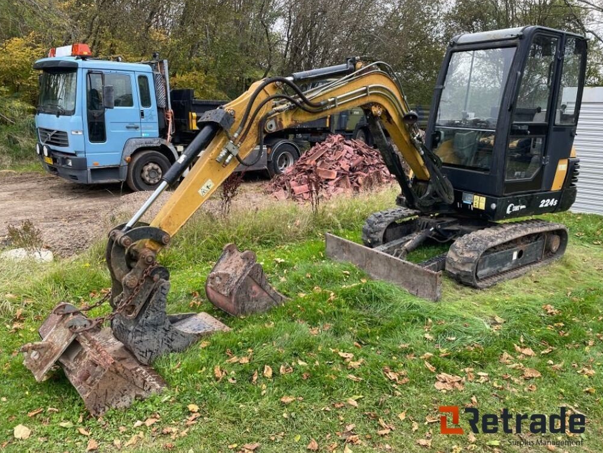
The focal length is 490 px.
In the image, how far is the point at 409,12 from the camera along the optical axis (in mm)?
21561

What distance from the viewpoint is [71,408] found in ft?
11.3

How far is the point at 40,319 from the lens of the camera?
469 cm

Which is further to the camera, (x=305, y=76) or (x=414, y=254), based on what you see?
(x=414, y=254)

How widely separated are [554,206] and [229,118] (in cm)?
430

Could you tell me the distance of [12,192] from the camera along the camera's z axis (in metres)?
10.6

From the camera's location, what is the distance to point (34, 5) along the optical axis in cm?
1197

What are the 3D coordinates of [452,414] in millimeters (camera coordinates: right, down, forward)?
(1050, 1301, 3431)

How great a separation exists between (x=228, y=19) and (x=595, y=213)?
12854 millimetres

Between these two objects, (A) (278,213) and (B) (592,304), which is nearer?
(B) (592,304)

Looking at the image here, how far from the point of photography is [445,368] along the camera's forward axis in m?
3.94

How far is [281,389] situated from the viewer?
363 cm

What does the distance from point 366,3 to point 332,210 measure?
550 inches

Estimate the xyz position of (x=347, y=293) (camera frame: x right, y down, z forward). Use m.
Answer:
(0.47, 0.68, 4.99)

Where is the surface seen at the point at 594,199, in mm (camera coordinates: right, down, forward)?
(5649, -510, 9490)

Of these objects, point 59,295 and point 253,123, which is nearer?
point 253,123

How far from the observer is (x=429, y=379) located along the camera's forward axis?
3.80 meters

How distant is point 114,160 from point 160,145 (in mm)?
1093

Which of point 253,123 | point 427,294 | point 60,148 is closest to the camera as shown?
point 253,123

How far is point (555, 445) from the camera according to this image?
3.21 m

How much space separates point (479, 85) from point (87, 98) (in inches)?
294

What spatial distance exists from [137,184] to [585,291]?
8617 mm

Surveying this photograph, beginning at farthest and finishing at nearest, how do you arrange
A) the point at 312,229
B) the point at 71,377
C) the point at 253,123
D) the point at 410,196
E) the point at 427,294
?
the point at 312,229 → the point at 410,196 → the point at 427,294 → the point at 253,123 → the point at 71,377
